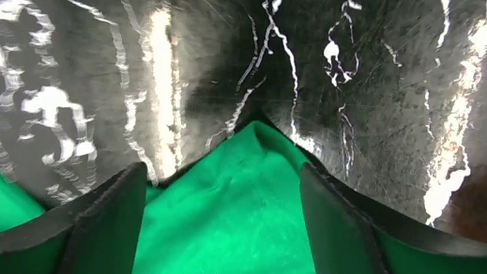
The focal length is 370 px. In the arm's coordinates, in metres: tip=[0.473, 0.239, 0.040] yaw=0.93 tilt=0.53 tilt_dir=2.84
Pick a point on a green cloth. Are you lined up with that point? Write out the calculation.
Green cloth: pixel (223, 272)
Where the gripper would land: (232, 147)
Offset right in the image ≈ -0.005 m
Offset up in the image ≈ -0.077 m
Image right, in the arm's axes = (cos(yaw), sin(yaw)) = (cos(0.93), sin(0.93)) = (0.598, 0.802)
Image up, in the arm's axes = (-sin(yaw), cos(yaw)) = (-0.802, 0.598)
Move = offset right * image right + offset up * image up = -0.005 * (0.598, 0.802) + (-0.077) * (-0.802, 0.598) = (0.059, -0.050) m
Goal = tip + move = (0.473, 0.239) + (0.059, -0.050) = (0.532, 0.189) m
Length of the move = sqrt(0.059^2 + (-0.050)^2) = 0.077 m
Lined up (within 0.02 m)? 0.077 >= 0.02, so no
